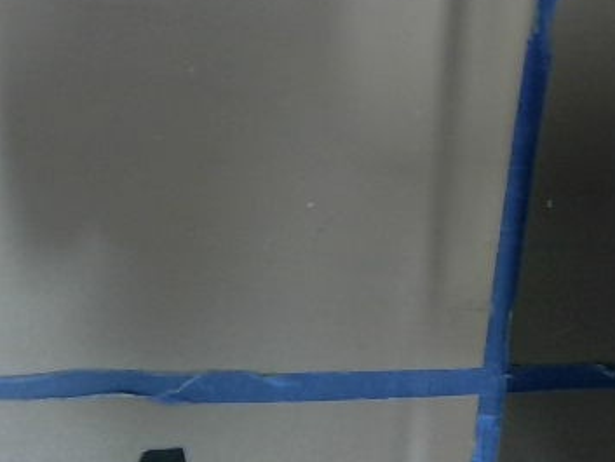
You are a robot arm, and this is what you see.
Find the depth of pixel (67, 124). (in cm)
approx. 23.7 cm

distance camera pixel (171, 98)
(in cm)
approx. 24.3 cm

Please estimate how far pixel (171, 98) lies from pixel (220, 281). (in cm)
approx. 5.9 cm

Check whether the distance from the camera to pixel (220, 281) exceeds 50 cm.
nope

